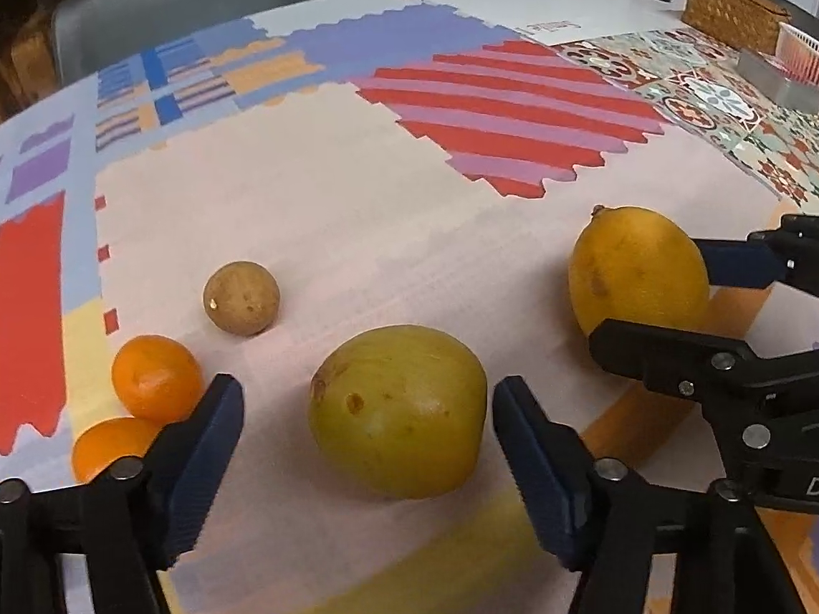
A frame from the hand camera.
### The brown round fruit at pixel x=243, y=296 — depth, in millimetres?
153 millimetres

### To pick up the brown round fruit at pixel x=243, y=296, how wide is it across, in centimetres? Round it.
3 centimetres

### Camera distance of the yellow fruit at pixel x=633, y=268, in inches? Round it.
5 inches

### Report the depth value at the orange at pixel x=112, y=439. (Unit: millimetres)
108 millimetres

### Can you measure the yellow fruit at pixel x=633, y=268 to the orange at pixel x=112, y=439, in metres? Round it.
0.17 metres

